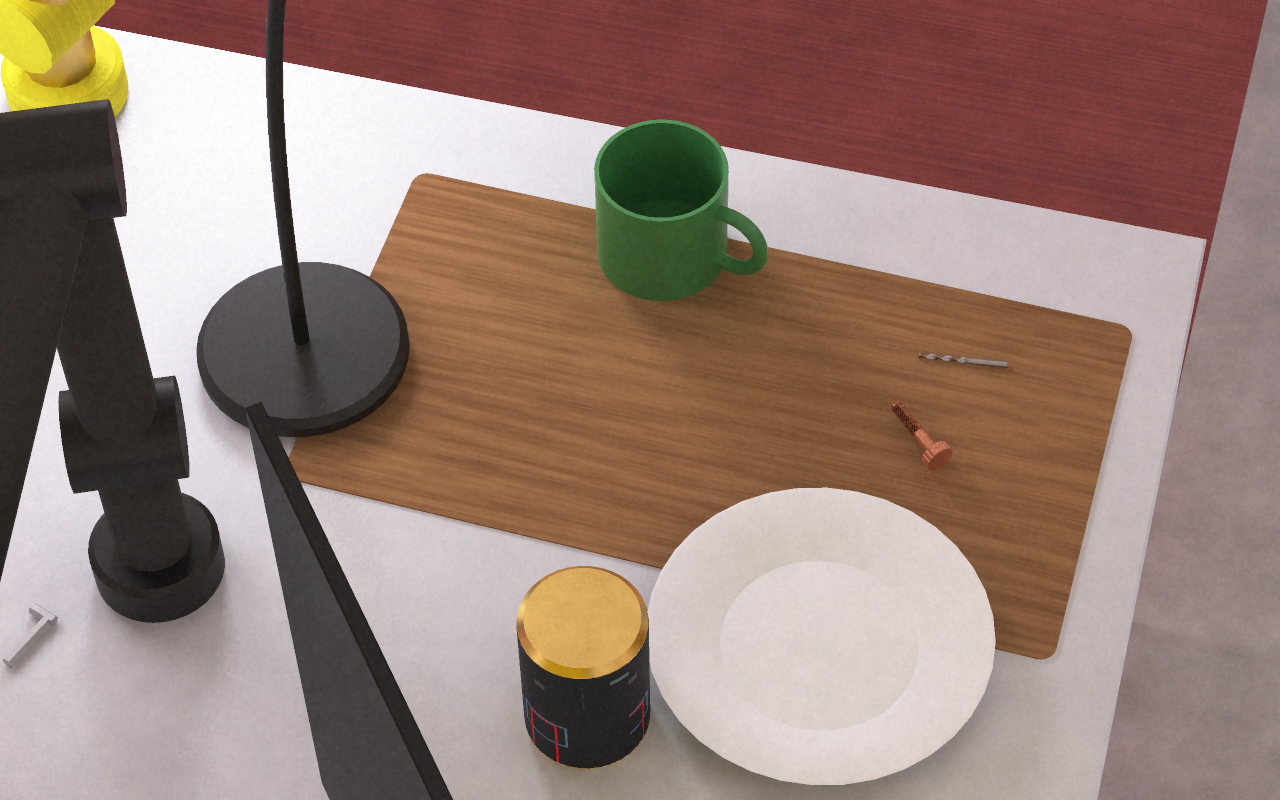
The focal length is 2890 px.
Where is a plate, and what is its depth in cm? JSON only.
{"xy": [820, 636], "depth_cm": 172.7}
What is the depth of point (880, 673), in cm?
171.1
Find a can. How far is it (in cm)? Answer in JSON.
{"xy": [584, 666], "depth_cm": 159.4}
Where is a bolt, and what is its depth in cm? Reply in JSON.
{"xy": [931, 448], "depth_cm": 179.1}
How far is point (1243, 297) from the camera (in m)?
2.983
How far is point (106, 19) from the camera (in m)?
2.411
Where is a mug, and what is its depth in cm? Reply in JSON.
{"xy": [662, 188], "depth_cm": 192.1}
